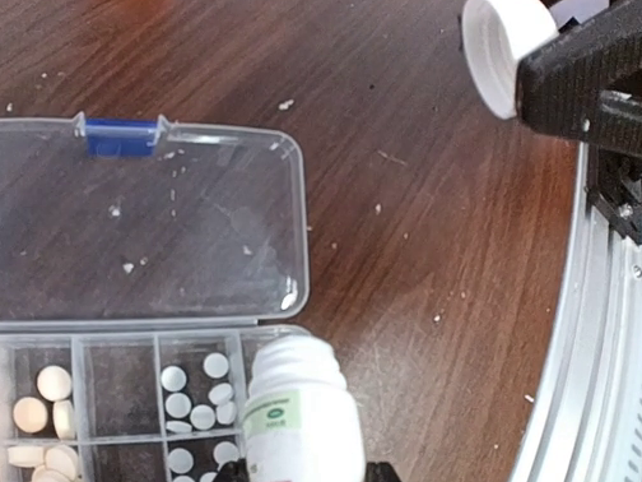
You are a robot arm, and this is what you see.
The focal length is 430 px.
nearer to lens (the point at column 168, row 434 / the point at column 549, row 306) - The point at column 168, row 434
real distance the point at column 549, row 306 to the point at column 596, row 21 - 0.188 meters
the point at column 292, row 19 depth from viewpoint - 0.222 meters
